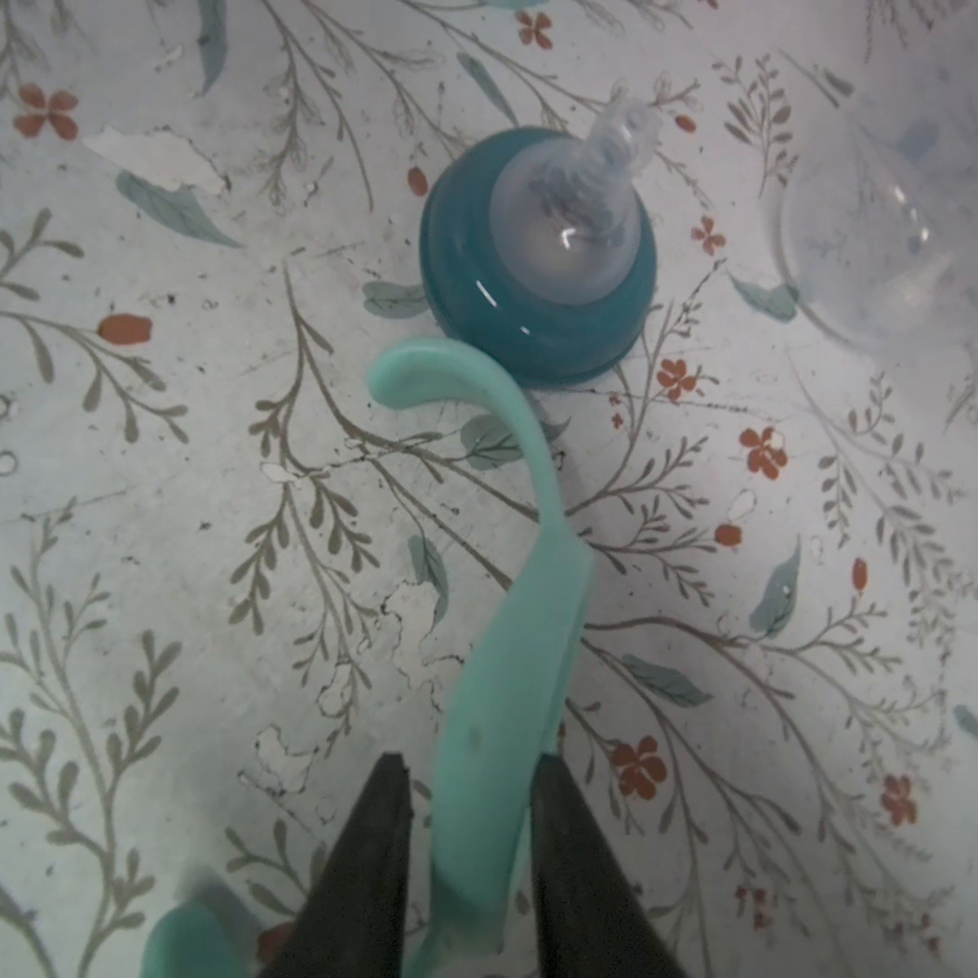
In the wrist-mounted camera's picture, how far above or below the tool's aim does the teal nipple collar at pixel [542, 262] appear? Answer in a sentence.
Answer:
You need 7.2 centimetres up.
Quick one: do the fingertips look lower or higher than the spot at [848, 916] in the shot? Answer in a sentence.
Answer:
In the shot, the fingertips appear higher than the spot at [848, 916].
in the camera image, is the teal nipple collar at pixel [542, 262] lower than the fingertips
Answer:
No.
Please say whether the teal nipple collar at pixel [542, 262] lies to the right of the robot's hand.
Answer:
Yes.
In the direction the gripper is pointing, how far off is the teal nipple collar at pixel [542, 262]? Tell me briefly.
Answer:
7.9 centimetres forward.
